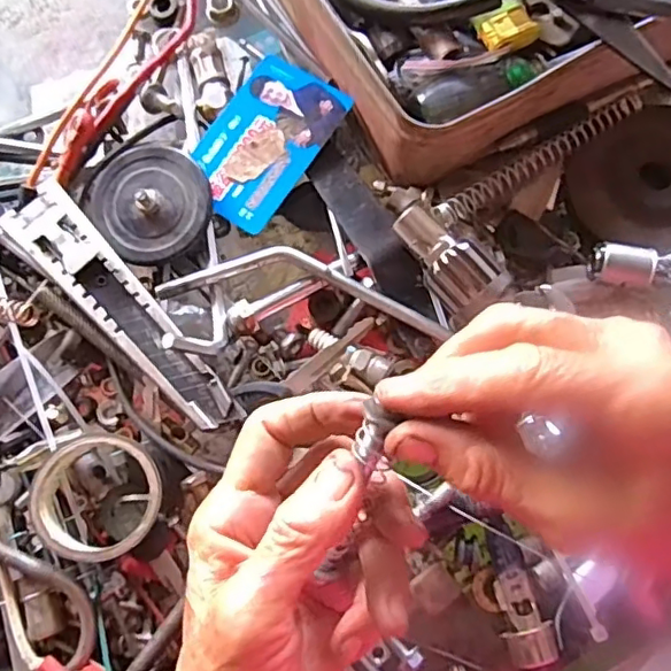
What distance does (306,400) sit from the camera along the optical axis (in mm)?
233

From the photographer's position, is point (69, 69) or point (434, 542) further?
point (69, 69)

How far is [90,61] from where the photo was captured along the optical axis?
354mm

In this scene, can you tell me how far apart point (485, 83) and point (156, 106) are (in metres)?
0.17

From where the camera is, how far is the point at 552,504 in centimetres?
19.3

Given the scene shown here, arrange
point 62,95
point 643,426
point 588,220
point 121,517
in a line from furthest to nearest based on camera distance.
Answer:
1. point 62,95
2. point 588,220
3. point 121,517
4. point 643,426

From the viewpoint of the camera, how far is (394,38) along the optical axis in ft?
1.02

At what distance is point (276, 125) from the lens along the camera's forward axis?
1.043 ft

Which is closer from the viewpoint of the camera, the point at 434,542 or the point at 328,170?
the point at 434,542

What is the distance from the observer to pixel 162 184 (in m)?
0.30

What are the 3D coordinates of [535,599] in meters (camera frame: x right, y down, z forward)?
(0.087, 0.115, 0.279)

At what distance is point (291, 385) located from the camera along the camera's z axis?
11.51 inches

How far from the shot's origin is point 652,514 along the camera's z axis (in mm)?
190

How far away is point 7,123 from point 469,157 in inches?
9.54

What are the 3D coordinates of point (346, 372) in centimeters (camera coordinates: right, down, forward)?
(0.5, 1.7, 29.0)

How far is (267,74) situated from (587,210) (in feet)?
0.57

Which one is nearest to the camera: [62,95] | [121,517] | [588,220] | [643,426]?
[643,426]

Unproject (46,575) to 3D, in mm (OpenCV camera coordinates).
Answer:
(-118, 98, 261)

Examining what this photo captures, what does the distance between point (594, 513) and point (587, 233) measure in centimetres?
16.4

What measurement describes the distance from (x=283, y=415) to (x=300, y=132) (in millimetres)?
153

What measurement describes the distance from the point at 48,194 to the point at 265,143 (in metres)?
0.11

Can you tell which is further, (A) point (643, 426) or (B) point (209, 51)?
(B) point (209, 51)

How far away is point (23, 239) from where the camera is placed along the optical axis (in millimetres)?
298
